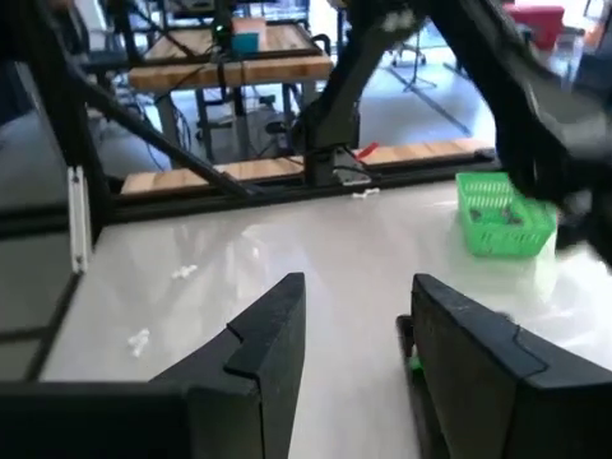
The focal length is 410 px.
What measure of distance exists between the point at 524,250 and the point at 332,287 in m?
0.264

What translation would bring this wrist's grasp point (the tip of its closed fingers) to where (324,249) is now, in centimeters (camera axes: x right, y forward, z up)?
(1.0, 48.7, -1.1)

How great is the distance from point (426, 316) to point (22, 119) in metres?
4.296

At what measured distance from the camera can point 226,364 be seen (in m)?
0.063

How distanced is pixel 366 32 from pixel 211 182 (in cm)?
35.1

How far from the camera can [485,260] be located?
55.3cm

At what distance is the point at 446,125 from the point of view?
10.394 ft

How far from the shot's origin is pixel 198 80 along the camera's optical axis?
1541 millimetres

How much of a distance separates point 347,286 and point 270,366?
1.542ft

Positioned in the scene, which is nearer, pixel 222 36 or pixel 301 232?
pixel 301 232

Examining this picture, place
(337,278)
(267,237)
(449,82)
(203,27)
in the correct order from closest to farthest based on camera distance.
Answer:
1. (337,278)
2. (267,237)
3. (203,27)
4. (449,82)

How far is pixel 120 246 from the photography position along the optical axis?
62.7cm

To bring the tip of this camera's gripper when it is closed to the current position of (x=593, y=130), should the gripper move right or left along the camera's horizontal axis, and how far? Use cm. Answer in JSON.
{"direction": "right", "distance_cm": 17.9}

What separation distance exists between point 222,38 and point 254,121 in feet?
4.271

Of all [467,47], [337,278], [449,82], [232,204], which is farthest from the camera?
[449,82]

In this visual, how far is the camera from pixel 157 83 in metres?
1.528

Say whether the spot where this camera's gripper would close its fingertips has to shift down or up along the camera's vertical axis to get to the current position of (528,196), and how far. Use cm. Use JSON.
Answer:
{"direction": "up", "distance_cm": 4.0}

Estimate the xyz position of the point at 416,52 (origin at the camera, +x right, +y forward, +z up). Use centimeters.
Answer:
(125.7, 462.0, 201.0)

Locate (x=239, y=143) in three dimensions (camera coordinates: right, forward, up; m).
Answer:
(-0.420, 2.648, 0.545)

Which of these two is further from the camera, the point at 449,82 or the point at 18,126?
the point at 449,82

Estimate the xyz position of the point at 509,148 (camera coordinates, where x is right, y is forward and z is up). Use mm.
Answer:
(147, 290, 59)

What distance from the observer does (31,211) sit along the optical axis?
69.7 cm

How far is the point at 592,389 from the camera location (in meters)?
0.045

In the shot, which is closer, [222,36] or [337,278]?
[337,278]

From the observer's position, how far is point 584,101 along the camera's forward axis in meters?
0.288

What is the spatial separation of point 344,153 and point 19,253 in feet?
1.761

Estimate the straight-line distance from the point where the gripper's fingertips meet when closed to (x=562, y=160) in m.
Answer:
0.214
